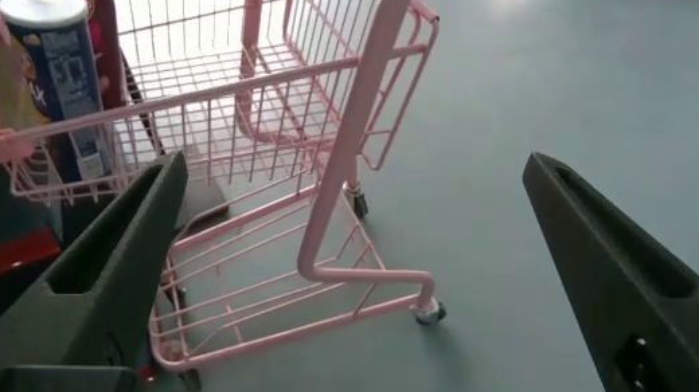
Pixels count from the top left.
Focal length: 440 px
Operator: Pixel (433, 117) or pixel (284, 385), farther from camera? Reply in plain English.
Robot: It would be pixel (433, 117).
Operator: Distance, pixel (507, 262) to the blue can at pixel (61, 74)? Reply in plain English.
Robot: roughly 42.0in
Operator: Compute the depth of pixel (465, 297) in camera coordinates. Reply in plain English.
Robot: About 43.3in.
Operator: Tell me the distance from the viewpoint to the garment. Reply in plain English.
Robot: I'd need a view that shows the garment, and this one doesn't.
